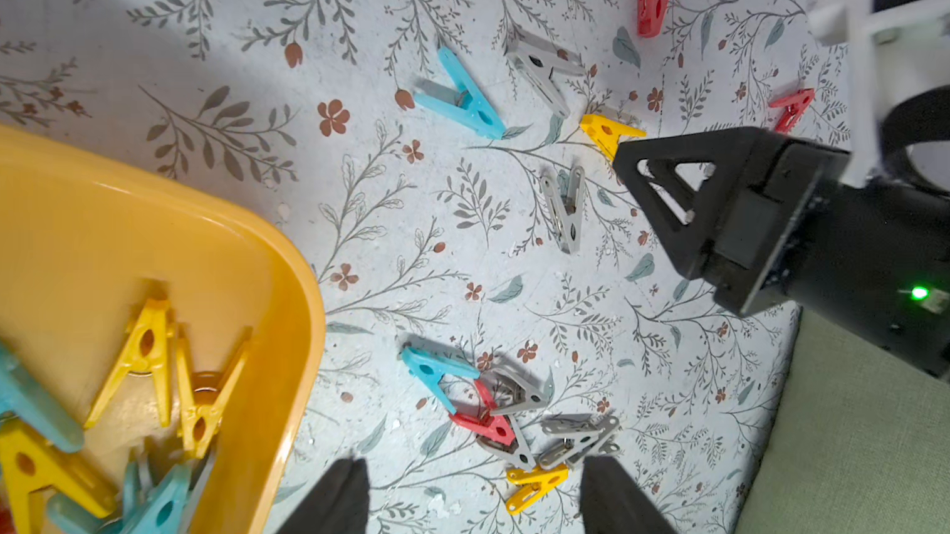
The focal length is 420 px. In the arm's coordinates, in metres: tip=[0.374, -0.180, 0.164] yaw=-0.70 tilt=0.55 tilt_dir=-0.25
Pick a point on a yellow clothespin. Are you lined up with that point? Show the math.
Yellow clothespin: pixel (36, 468)
Going straight down, the gripper lands at: (345, 275)
Gap right in the image ≈ -0.132 m
Gap up in the image ≈ -0.053 m
Image right, in the arm's axes = (cos(yaw), sin(yaw)) = (cos(-0.70), sin(-0.70)) = (0.765, -0.644)
Image up, in the arm's axes = (-sin(yaw), cos(yaw)) = (0.644, 0.765)
Move = gap right * image right + gap up * image up = -0.132 * (0.765, -0.644) + (-0.053) * (0.644, 0.765) = (-0.135, 0.044) m
Target = tip + move = (0.374, -0.180) + (-0.135, 0.044) = (0.239, -0.136) m
Length of the move = sqrt((-0.135)^2 + 0.044^2) = 0.142 m
Lined up (within 0.02 m)? 0.142 >= 0.02, so no
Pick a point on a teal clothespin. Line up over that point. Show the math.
Teal clothespin: pixel (153, 523)
Going straight down, the gripper lands at: (345, 275)
Gap right in the image ≈ -0.095 m
Gap up in the image ≈ -0.086 m
Image right, in the arm's axes = (cos(yaw), sin(yaw)) = (cos(-0.70), sin(-0.70)) = (0.765, -0.644)
Image up, in the arm's axes = (-sin(yaw), cos(yaw)) = (0.644, 0.765)
Move = gap right * image right + gap up * image up = -0.095 * (0.765, -0.644) + (-0.086) * (0.644, 0.765) = (-0.128, -0.005) m
Target = tip + move = (0.374, -0.180) + (-0.128, -0.005) = (0.246, -0.185) m
Length of the move = sqrt((-0.128)^2 + (-0.005)^2) = 0.128 m
Already lined up (within 0.02 m)? 0.128 >= 0.02, so no
